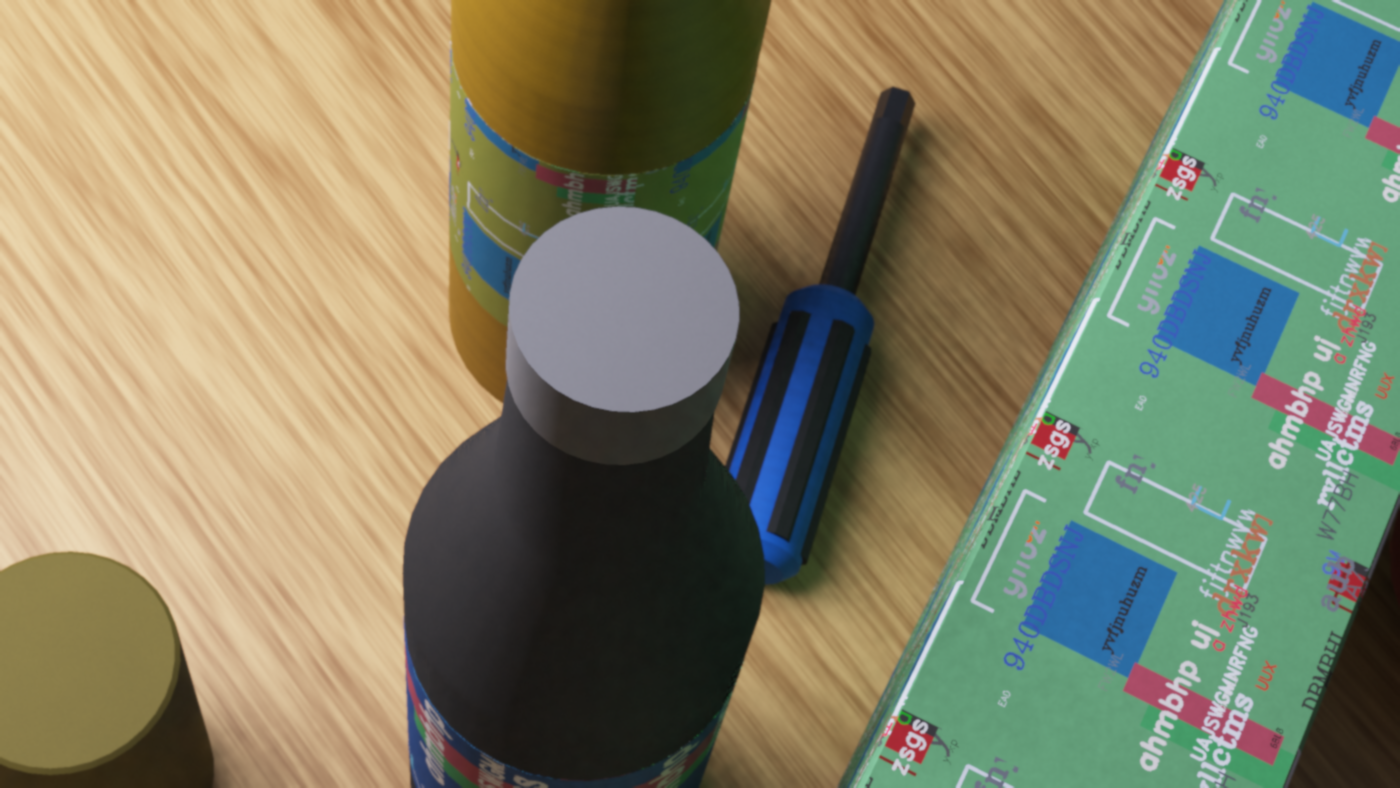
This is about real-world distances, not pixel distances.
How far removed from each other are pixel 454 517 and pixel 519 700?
0.103ft

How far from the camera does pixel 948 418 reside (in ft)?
1.861

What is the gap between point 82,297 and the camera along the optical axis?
0.558 meters

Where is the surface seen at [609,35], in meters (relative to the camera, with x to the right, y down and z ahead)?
(-0.016, -0.063, 0.421)

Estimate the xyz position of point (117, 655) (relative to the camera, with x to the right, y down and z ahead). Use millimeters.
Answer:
(-108, 49, 443)

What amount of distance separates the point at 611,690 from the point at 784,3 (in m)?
0.283

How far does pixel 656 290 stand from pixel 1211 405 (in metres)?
0.096

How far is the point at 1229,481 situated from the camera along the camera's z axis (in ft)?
1.160

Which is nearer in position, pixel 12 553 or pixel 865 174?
pixel 12 553

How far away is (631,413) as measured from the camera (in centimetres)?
30.5

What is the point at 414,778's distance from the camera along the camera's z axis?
474 millimetres

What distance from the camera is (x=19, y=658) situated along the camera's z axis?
0.441 metres

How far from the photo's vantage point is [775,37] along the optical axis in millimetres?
608

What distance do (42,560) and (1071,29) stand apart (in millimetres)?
304

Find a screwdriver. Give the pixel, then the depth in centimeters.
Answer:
[816, 366], 54.4 centimeters

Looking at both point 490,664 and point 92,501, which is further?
point 92,501

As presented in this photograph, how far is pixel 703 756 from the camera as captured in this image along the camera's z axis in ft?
1.422

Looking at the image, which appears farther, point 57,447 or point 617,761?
point 57,447
